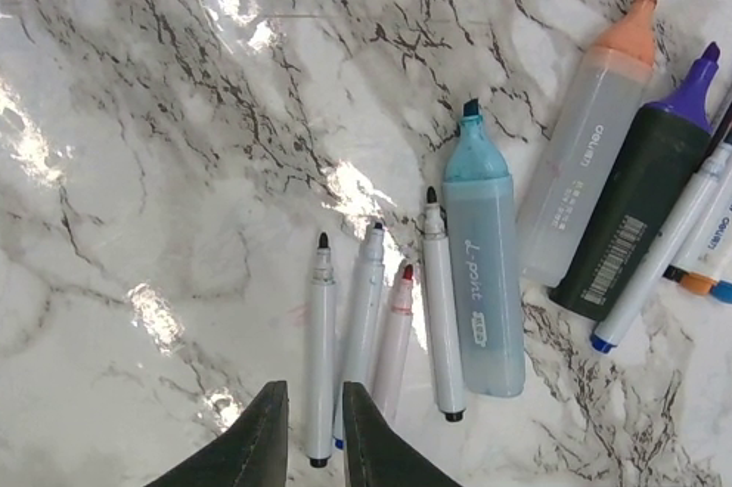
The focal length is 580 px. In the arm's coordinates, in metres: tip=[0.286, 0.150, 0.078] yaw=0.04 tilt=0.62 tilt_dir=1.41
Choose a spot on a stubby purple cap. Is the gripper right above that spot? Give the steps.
Stubby purple cap: pixel (686, 102)
Where the gripper would land: (297, 327)
Gap right in the image ≈ 0.132 m
Gap up in the image ≈ 0.077 m
Image right, in the arm's axes = (cos(yaw), sin(yaw)) = (cos(0.04), sin(0.04)) = (0.999, 0.040)
Image up, in the arm's axes = (-sin(yaw), cos(yaw)) = (-0.040, 0.999)
Move = gap right * image right + gap up * image up = 0.132 * (0.999, 0.040) + 0.077 * (-0.040, 0.999) = (0.129, 0.082) m
Target = tip + move = (0.286, 0.150) + (0.129, 0.082) = (0.415, 0.232) m
Length of the move = sqrt(0.129^2 + 0.082^2) = 0.153 m
Lined up (within 0.02 m)? 0.153 >= 0.02, so no
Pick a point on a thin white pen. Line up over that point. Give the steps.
Thin white pen: pixel (320, 397)
Where the gripper would land: (297, 327)
Gap right in the image ≈ 0.009 m
Gap up in the image ≈ -0.027 m
Image right, in the arm's axes = (cos(yaw), sin(yaw)) = (cos(0.04), sin(0.04)) = (0.999, 0.040)
Image up, in the arm's axes = (-sin(yaw), cos(yaw)) = (-0.040, 0.999)
Move = gap right * image right + gap up * image up = 0.009 * (0.999, 0.040) + (-0.027) * (-0.040, 0.999) = (0.010, -0.027) m
Target = tip + move = (0.286, 0.150) + (0.010, -0.027) = (0.296, 0.123) m
Length of the move = sqrt(0.010^2 + (-0.027)^2) = 0.029 m
Lined up to begin with (within 0.02 m)? 0.029 >= 0.02, so no
